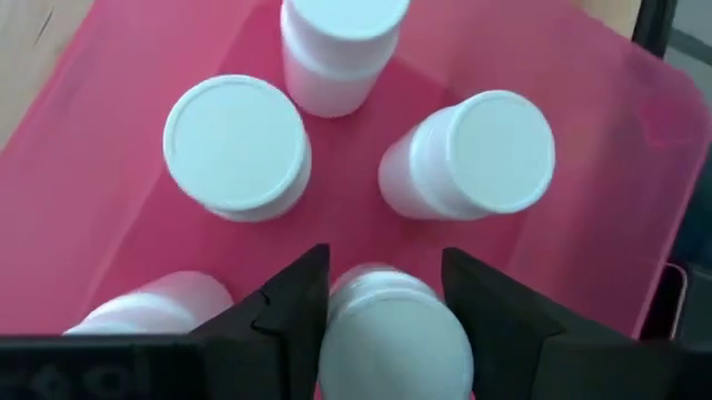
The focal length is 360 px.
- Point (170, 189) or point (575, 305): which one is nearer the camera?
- Point (170, 189).
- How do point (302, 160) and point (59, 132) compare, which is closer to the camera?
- Point (302, 160).
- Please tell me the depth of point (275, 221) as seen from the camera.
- 0.168m.
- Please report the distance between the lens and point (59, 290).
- 0.150m.
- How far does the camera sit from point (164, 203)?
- 0.160m.
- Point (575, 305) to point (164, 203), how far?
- 0.209m.
